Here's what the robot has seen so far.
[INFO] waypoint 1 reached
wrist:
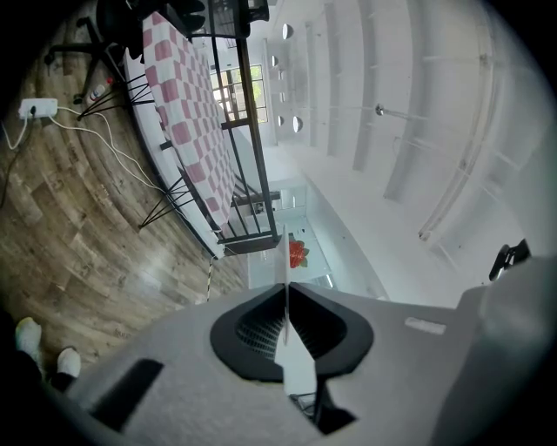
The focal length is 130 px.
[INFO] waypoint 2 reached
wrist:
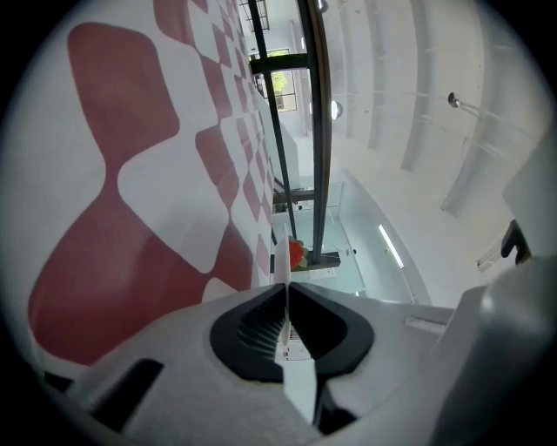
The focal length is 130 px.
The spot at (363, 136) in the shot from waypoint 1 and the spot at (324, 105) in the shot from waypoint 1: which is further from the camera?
the spot at (324, 105) in the shot from waypoint 1

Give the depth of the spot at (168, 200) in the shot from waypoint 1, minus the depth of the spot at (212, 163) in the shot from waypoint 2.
1.1 meters

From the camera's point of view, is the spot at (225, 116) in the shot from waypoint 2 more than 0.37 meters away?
nope

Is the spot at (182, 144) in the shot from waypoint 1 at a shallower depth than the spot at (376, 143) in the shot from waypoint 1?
yep

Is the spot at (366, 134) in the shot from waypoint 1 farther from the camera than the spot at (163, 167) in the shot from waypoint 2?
yep

